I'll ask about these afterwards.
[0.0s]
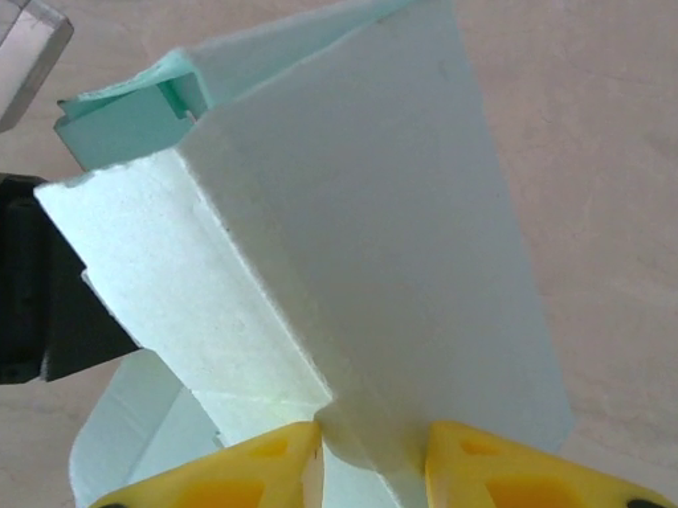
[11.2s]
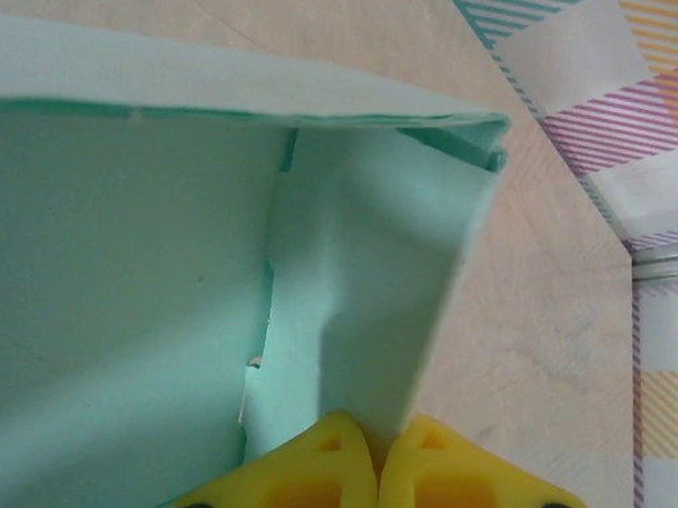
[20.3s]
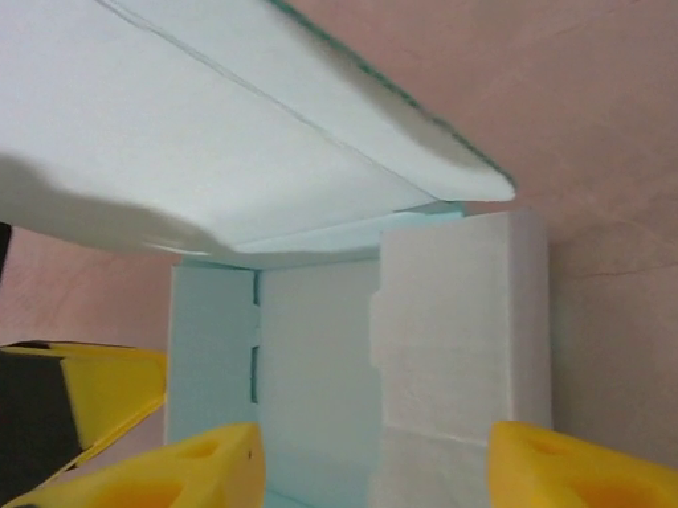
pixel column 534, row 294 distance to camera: 11.7 centimeters.
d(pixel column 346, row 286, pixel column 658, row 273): 10.9 centimeters.
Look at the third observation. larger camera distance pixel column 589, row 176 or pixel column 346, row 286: Pixel column 346, row 286.
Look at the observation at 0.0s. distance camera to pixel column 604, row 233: 27.6 centimeters.
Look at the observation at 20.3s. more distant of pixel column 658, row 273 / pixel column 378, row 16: Pixel column 378, row 16.
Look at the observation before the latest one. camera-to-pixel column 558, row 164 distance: 41.9 centimeters.
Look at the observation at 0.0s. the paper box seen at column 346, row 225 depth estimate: 8.5 centimeters.
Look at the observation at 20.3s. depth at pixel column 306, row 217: 15.0 centimeters.
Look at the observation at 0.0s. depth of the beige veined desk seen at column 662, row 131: 28.4 centimeters.
